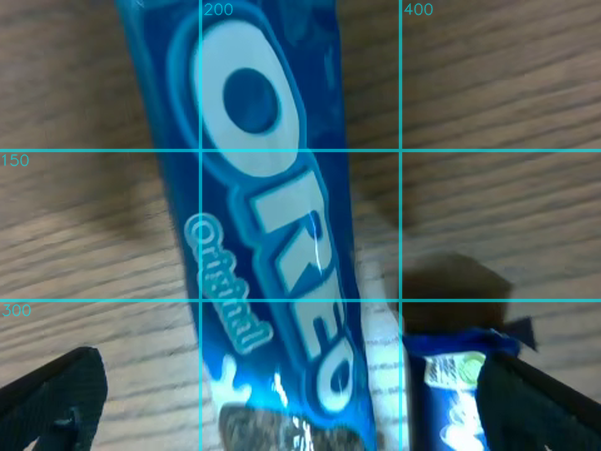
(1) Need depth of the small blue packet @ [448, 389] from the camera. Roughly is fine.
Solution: 12 cm
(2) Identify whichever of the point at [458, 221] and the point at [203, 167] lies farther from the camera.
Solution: the point at [458, 221]
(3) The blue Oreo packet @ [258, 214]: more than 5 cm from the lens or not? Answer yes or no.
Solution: yes
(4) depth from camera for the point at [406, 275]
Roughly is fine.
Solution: 13 cm
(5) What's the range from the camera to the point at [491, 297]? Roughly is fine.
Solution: 13 cm
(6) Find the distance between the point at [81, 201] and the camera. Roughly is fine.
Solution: 12 cm
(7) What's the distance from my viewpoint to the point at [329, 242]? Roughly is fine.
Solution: 9 cm
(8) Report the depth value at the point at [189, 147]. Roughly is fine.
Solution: 8 cm
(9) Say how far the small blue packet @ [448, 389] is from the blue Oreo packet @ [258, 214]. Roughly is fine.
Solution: 8 cm
